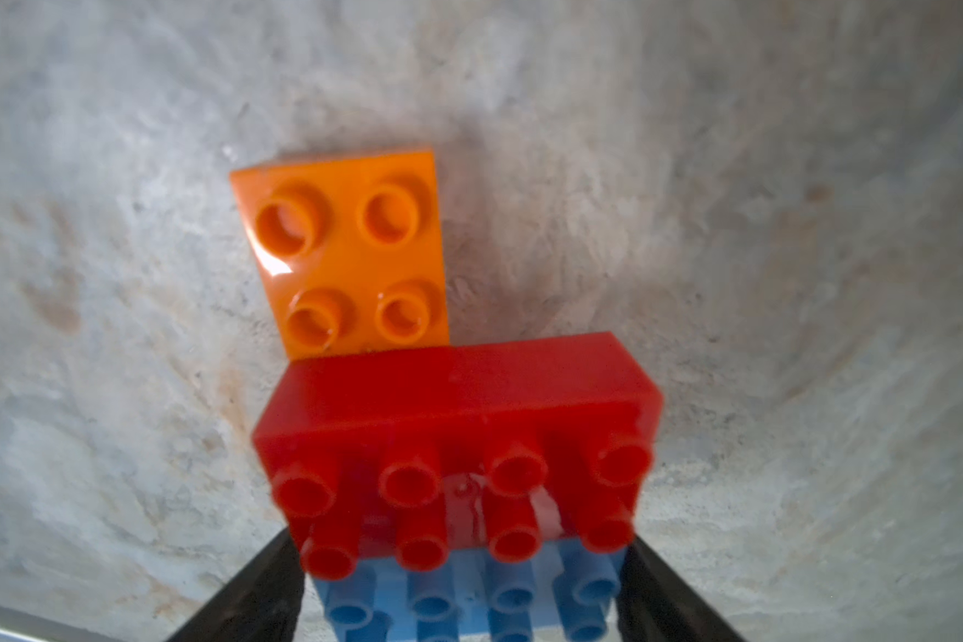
Operator: Tell me which way, left or right, the TCP should go for the orange brick seen at <343, 220>.
Robot: Easy: left.
Operator: Tell me which way, left or right, the TCP should go for the light blue lego brick seen at <577, 599>.
Robot: Easy: right.
Operator: What's the gripper-frame vertical offset between the gripper's line and the orange brick seen at <343, 220> (cm)? No need to be exact.
Robot: Shift 8 cm up to line up.
